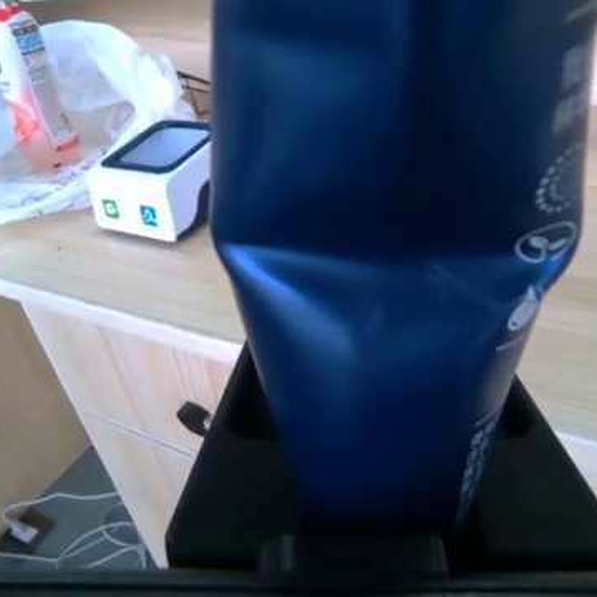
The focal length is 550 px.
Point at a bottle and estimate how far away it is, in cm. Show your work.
Position in the image: (12, 50)
Opposite edges: (1, 90), (51, 73)
Size in pixels = √((51 - 1)² + (90 - 73)²) = 53 px
Physical size ≈ 5.9 cm
Depth = focal length · physical size / size in pixels = 550 · 5.9 / 53 = 61.2 cm
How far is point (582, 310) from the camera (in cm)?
33.4
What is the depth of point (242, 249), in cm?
5.4
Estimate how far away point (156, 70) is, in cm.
65.0
